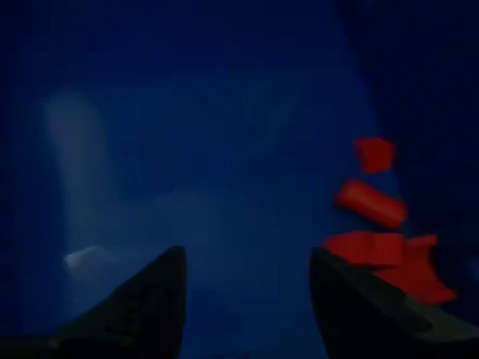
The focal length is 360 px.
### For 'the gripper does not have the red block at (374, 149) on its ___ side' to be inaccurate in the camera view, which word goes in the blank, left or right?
right

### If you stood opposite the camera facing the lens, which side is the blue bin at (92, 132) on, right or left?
right

